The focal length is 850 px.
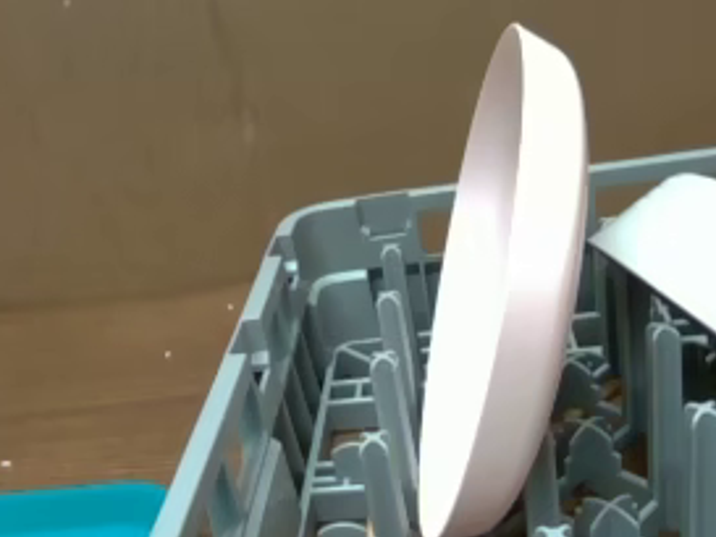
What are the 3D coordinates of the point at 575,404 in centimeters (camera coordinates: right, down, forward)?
(10.3, 6.5, 40.4)

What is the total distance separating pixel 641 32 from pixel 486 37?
0.098m

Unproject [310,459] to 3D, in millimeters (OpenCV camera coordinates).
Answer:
(-22, 90, 398)

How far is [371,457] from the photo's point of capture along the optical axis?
276 mm

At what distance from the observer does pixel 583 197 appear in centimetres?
22.9

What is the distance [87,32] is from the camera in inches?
22.98

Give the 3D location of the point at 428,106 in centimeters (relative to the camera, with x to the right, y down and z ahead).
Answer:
(4.8, -11.0, 58.6)

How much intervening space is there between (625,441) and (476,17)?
30.4 cm

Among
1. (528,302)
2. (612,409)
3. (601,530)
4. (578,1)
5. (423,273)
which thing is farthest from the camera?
(578,1)

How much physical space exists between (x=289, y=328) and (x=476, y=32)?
0.264 m

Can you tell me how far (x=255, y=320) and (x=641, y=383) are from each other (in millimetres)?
170

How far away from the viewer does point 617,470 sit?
348mm

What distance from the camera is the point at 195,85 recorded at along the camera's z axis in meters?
0.593

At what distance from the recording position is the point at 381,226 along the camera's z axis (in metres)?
0.471

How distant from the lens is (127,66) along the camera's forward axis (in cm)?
59.2

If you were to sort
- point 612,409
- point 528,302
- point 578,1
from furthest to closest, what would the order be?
point 578,1 > point 612,409 > point 528,302

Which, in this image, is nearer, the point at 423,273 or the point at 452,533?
the point at 452,533

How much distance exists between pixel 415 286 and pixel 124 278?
0.282 metres

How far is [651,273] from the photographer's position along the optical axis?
0.311 m

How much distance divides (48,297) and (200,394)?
0.228 metres

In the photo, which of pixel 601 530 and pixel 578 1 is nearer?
pixel 601 530

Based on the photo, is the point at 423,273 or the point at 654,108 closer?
the point at 423,273

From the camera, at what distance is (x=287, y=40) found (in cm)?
57.6
